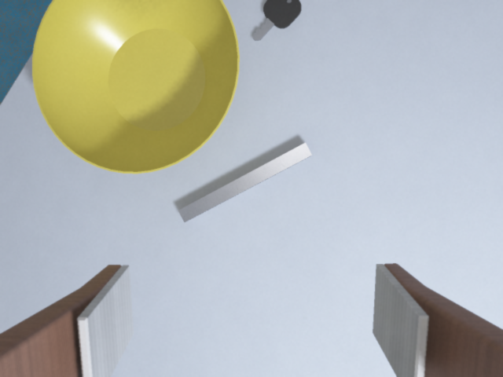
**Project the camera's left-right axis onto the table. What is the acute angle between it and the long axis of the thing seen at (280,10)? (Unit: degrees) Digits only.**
46

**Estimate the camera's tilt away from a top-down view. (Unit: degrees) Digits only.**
8

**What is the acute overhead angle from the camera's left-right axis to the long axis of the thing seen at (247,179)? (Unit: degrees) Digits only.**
28

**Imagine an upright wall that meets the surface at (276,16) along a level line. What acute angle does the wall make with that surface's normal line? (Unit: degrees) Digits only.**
0

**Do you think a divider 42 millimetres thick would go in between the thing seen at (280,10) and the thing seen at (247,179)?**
Yes

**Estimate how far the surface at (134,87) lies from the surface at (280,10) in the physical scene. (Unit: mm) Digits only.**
132

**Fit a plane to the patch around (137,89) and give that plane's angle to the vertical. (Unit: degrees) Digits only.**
90

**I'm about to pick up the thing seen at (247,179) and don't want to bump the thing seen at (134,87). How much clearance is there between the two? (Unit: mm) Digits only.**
44

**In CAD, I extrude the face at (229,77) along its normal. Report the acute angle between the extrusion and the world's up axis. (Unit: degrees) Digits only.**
55

